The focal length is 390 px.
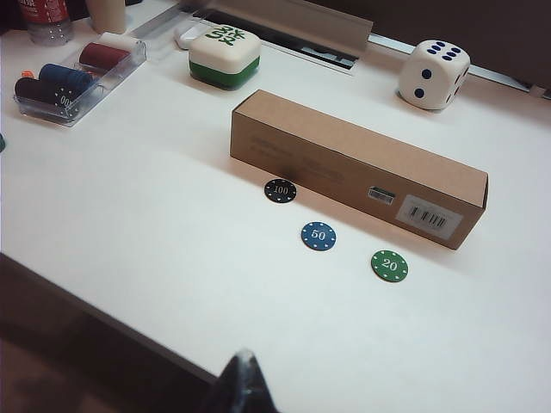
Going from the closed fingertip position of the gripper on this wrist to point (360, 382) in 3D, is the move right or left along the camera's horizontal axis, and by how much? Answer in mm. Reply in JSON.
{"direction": "right", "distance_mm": 75}

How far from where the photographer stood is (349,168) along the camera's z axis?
433 millimetres

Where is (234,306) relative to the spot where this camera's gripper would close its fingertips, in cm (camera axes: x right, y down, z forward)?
(-3.3, 5.6, 26.5)

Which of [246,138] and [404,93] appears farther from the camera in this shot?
[404,93]

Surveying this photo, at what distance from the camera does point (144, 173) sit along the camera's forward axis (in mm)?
462

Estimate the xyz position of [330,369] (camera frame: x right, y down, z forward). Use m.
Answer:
(0.042, 0.139, 0.332)

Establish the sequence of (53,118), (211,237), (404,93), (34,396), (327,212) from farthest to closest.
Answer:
(34,396) > (404,93) > (53,118) > (327,212) > (211,237)

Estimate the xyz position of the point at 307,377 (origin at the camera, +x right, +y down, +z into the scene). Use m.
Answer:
(0.023, 0.142, 0.325)

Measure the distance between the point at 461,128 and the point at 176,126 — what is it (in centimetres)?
42.9

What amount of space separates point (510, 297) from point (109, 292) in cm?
39.5

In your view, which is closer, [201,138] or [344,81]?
[201,138]

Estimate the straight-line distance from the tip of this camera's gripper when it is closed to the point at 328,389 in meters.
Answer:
0.256

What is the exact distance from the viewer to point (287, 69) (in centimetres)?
67.5

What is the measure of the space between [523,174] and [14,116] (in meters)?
0.689

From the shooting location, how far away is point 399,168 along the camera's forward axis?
0.421m

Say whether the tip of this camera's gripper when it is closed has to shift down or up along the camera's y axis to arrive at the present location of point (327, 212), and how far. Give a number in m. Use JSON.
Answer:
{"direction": "up", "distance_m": 0.028}

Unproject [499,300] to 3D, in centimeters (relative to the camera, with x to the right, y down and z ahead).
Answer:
(22.3, 9.7, 40.1)

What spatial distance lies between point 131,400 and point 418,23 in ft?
3.156

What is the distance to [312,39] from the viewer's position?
0.767 meters

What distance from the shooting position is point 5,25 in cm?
64.9

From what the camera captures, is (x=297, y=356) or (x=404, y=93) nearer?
(x=297, y=356)

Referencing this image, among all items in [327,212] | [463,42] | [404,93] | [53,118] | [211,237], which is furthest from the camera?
[463,42]

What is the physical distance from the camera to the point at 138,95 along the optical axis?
0.569 m

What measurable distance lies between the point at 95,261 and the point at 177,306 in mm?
94

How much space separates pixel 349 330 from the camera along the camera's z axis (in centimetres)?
35.8

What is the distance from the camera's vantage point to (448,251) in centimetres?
43.7

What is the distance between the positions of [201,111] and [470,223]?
0.379 m
